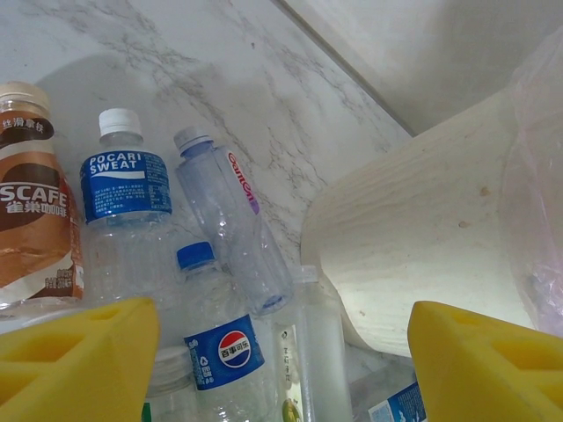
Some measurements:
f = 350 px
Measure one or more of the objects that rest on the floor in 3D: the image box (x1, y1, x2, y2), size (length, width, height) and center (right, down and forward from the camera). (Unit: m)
1. clear plastic bottle: [174, 127, 292, 315], [0.182, 0.046, 0.052], [-0.051, 0.011, 0.322] m

